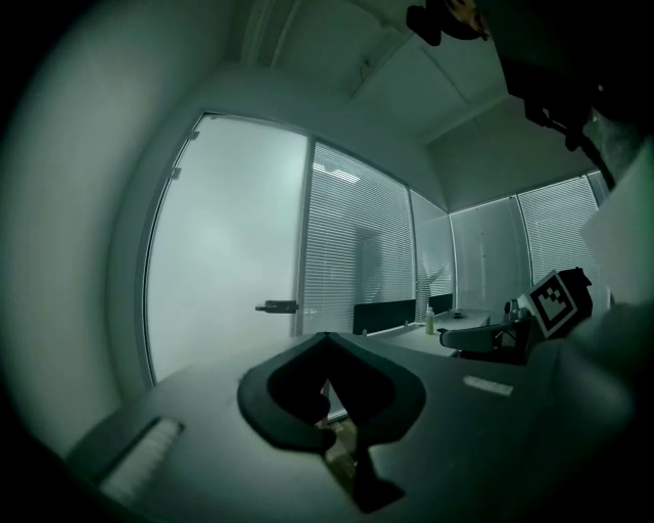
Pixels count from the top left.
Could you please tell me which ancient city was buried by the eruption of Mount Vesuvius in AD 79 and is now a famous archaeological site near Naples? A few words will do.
The Roman city of Pompeii
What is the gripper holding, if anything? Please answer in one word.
Nothing
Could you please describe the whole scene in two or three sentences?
This is a wide-angle, green-tinted view of an office-like room, with dark gripper jaws near the bottom centre. Behind them are a pale door with a dark handle and glass panels with horizontal blinds. To the right are dark screens, a bottle on a pale surface and a tilted black-and-white square marker.
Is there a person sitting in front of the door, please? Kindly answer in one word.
No
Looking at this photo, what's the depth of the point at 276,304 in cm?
78.3
